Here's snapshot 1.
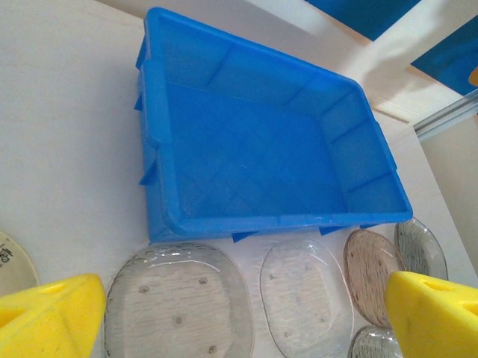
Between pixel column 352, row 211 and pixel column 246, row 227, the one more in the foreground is pixel column 246, row 227.
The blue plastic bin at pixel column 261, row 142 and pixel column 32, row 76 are 11.4 inches apart.
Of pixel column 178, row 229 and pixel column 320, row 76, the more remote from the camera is pixel column 320, row 76.
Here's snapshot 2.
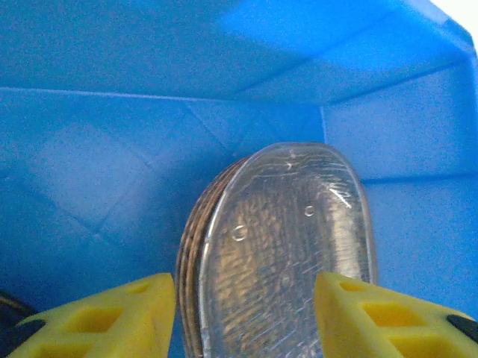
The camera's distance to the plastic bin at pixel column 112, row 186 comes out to 4.7 inches.
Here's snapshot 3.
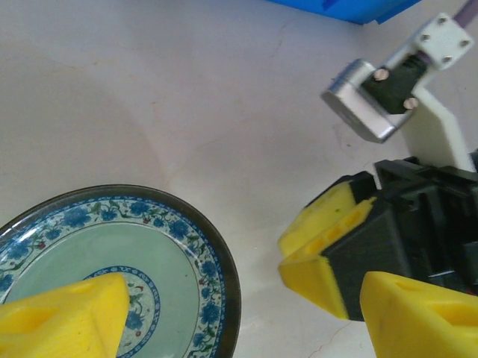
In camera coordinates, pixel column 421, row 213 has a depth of 5.2 inches.
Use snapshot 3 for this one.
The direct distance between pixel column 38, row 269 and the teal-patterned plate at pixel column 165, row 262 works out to 2.6 inches.
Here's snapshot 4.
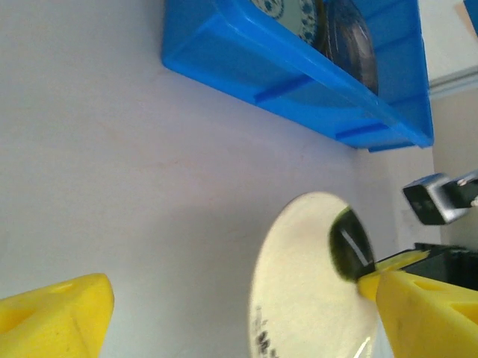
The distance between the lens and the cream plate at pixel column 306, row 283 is 8.4 inches.
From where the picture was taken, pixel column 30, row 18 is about 6.7 inches away.
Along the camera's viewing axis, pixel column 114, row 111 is 7.8 inches out.
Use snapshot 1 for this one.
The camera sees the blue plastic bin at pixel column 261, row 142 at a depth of 17.4 inches.
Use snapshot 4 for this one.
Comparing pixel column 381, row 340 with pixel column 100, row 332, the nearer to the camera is pixel column 100, row 332.
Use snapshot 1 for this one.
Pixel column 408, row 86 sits 26.3 inches from the camera.
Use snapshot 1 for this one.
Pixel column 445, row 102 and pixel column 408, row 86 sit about 6.4 inches from each other.
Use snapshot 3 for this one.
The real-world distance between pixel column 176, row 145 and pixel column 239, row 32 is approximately 4.7 inches.
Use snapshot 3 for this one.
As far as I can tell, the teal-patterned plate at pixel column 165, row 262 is 7.2 inches from the camera.
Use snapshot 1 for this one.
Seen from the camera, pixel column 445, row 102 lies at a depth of 29.4 inches.
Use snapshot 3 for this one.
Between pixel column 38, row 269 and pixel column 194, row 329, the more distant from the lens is pixel column 194, row 329.
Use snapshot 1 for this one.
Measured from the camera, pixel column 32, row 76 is 12.0 inches away.
